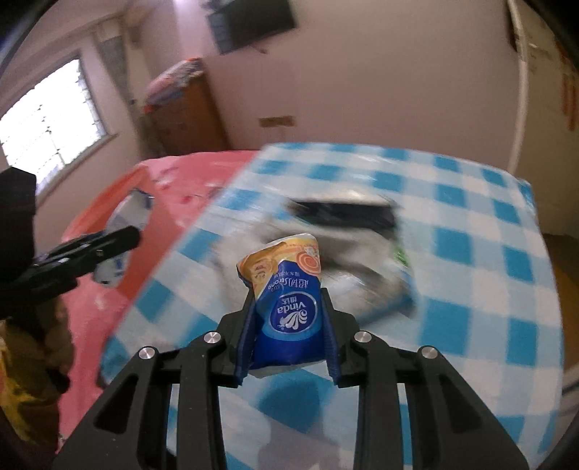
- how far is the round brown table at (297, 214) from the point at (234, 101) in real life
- can't see any round brown table
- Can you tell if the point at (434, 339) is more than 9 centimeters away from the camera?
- yes
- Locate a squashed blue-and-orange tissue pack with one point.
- (286, 289)
